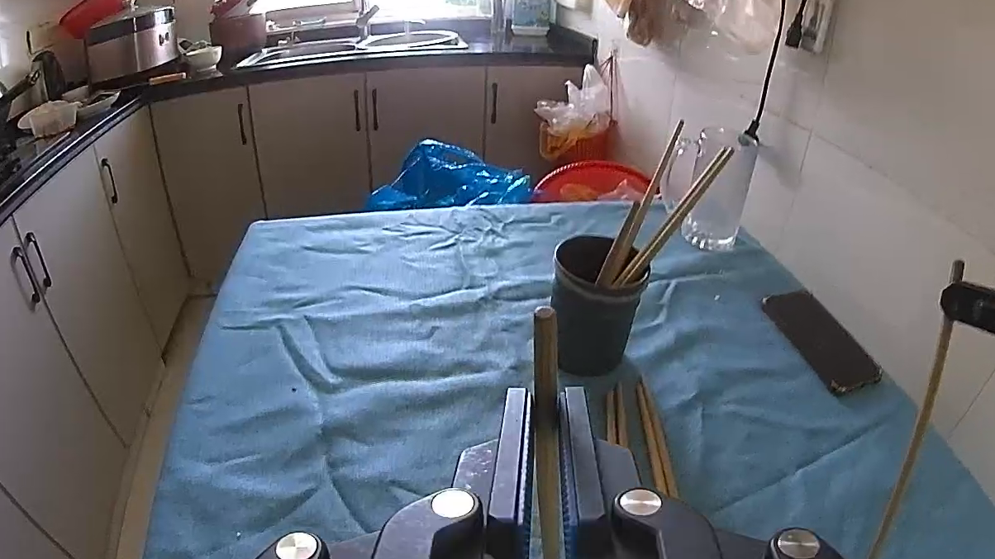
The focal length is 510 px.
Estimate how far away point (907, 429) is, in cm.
39.7
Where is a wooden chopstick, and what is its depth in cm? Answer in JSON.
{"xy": [704, 181], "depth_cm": 39.8}
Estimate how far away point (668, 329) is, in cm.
51.4
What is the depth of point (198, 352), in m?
0.40
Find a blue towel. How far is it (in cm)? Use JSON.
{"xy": [364, 345], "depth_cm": 44.9}
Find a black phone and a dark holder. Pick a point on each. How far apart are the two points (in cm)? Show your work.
Black phone: at (819, 338), depth ≈ 50.6 cm
Dark holder: at (593, 315), depth ≈ 40.8 cm
Difference in the image plane ≈ 27.0 cm
Depth difference = 50.6 − 40.8 = 9.8 cm
Total distance = √(difference in the image plane² + depth difference²) = √(27.0² + 9.8²) = 28.7 cm
